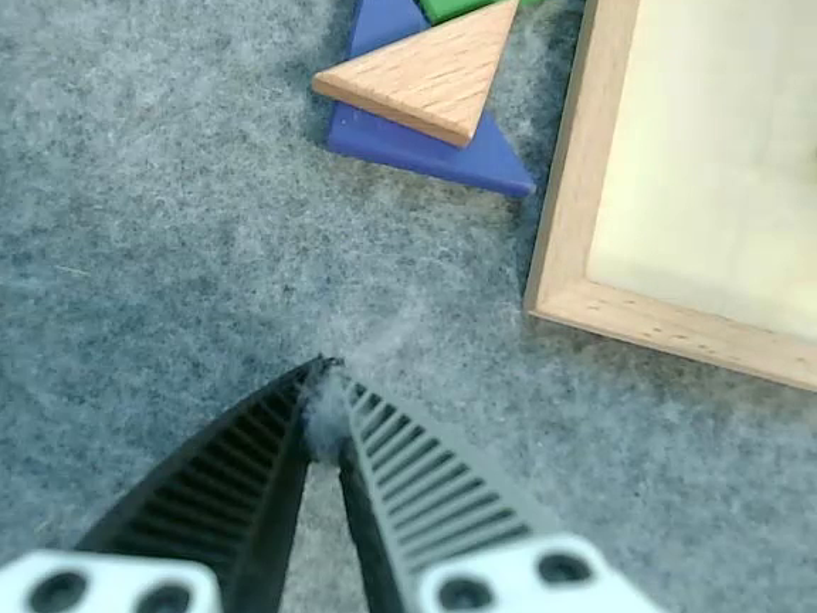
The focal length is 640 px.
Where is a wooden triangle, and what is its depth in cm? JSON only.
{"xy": [427, 81], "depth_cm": 13.2}
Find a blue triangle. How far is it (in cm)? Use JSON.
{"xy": [386, 17], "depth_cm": 14.2}
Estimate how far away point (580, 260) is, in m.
0.138
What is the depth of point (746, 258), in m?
0.149
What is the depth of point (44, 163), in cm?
14.0
